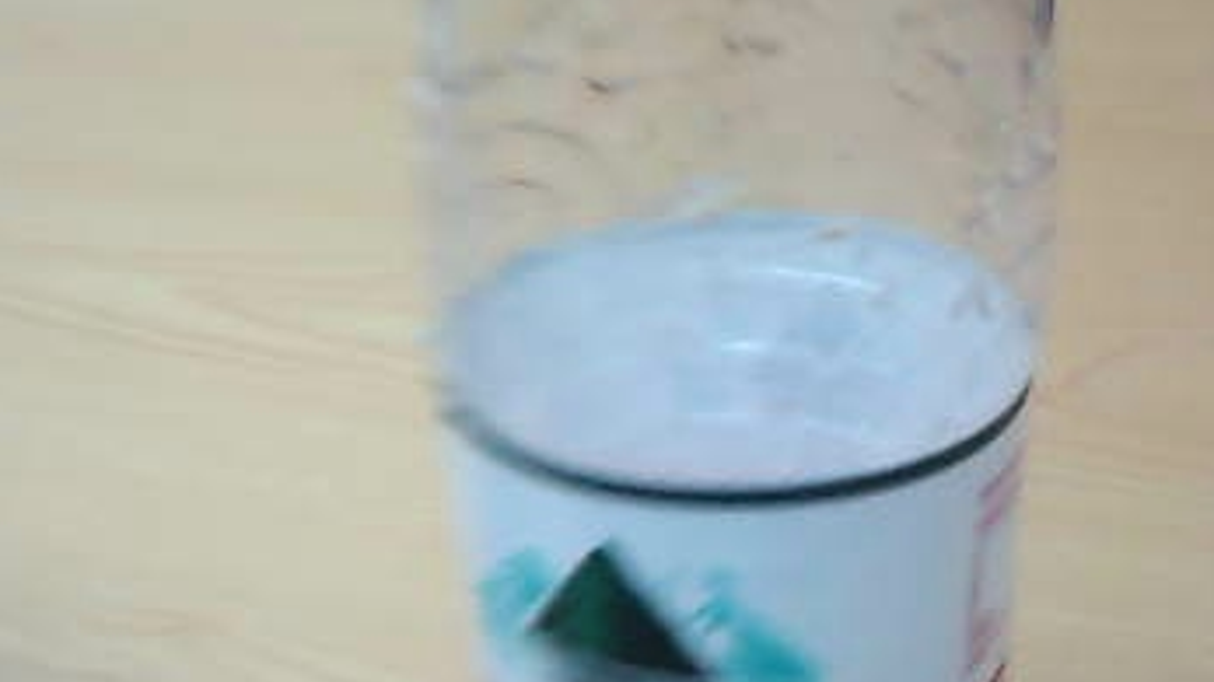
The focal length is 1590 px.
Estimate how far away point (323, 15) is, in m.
0.753
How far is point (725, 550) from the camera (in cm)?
14.9
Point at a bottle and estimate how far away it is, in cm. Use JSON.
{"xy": [806, 344], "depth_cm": 13.8}
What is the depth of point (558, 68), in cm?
13.5
